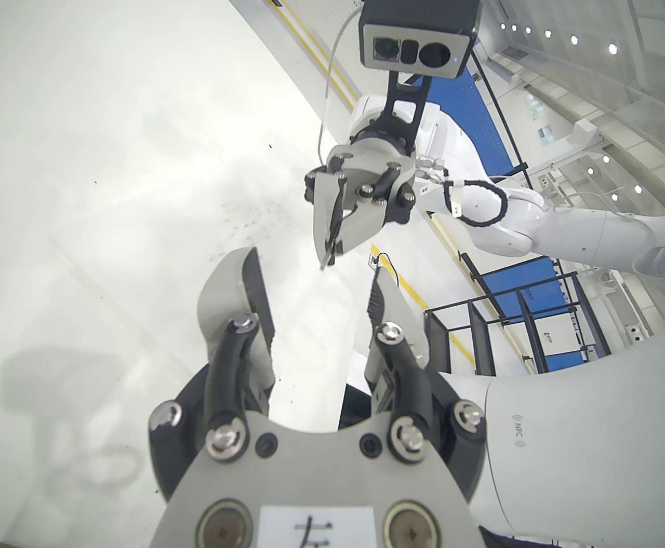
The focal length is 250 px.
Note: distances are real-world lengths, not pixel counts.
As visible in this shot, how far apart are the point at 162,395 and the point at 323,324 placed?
213 millimetres

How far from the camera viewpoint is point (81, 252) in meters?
0.181

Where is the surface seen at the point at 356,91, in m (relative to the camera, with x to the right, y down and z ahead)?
(0.362, -2.042, 2.690)

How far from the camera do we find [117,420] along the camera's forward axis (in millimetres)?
168

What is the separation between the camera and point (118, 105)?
0.764 ft

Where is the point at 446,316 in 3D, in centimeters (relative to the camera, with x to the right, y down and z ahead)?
(142.9, 48.1, 288.5)

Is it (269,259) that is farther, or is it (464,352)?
(464,352)

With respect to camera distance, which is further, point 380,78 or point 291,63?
point 380,78

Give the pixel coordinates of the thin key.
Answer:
[328,254]

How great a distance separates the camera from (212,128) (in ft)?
1.030

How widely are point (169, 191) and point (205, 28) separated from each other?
1.058 feet

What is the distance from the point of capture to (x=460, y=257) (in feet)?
14.799

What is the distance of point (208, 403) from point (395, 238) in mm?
2750

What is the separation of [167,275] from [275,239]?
0.145 meters

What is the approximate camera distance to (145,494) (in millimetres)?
166

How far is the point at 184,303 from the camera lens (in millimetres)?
227

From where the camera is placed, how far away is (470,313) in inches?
83.41
